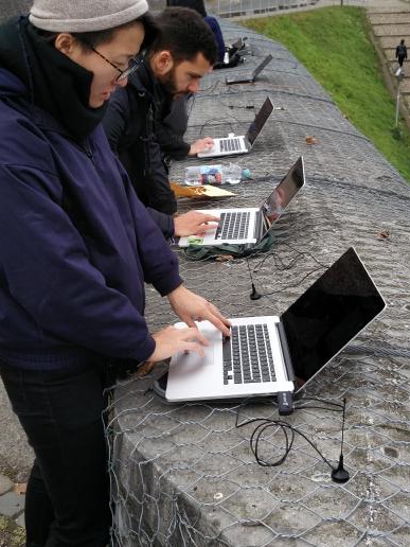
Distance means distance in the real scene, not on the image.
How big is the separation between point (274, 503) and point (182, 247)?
2.13 meters

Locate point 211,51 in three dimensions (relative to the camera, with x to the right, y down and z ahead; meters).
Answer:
(0.03, -1.12, 3.41)

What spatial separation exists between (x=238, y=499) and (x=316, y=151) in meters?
4.57

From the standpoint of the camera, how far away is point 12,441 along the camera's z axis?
146 inches

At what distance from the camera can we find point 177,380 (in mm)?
2387

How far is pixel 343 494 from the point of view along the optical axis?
79.5 inches

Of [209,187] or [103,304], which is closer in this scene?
[103,304]

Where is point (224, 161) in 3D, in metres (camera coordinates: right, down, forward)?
(0.16, -0.93, 5.65)

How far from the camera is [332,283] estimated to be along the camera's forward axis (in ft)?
8.11

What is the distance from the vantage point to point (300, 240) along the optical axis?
4.01m

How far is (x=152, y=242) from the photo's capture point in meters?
2.40

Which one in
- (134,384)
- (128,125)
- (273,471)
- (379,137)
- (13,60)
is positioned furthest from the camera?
(379,137)

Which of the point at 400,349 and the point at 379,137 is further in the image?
the point at 379,137

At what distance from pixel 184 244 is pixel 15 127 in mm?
2240

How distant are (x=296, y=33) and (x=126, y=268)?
60.9 ft

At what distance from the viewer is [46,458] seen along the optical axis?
6.83 ft

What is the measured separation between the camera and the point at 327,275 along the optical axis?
2.50 metres

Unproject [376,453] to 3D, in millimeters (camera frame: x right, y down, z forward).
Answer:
(551, 575, 2197)

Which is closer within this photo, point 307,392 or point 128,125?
point 307,392

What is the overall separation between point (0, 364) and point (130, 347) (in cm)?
40

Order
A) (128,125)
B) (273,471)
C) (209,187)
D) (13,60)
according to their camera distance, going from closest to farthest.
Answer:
(13,60) < (273,471) < (128,125) < (209,187)

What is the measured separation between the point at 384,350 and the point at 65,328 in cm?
149

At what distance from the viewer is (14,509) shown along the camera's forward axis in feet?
10.6
